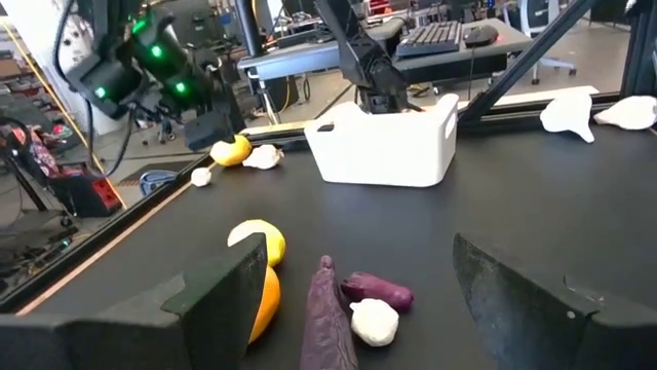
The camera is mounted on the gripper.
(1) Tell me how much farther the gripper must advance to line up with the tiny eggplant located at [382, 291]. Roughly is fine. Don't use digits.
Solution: One hundred twenty-five millimetres
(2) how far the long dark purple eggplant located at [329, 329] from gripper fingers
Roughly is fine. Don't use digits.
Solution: One hundred forty millimetres
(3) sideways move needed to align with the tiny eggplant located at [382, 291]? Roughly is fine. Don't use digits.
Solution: Right: thirty millimetres
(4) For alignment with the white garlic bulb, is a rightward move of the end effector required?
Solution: Yes
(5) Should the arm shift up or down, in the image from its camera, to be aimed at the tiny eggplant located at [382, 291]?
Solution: Down
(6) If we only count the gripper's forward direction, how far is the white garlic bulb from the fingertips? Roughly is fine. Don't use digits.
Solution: Ninety-four millimetres
